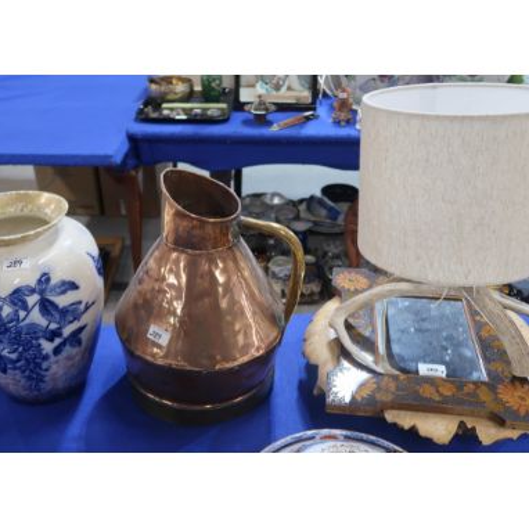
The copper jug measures 0.3 metres across.
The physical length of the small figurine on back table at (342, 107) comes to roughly 0.1 metres.
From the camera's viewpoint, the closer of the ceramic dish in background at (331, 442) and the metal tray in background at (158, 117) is the ceramic dish in background.
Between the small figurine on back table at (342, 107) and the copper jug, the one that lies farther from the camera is the small figurine on back table.
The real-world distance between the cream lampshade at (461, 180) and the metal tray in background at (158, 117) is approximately 1.6 metres.
